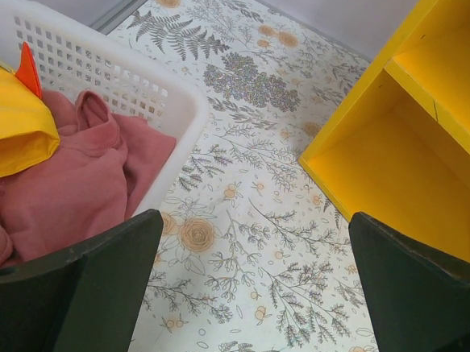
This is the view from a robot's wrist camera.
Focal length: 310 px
the white laundry basket at (x=122, y=80) sideways correction: 5 inches to the left.
the white laundry basket at (x=122, y=80) offset from fingertips along pointing direction: 8 inches.
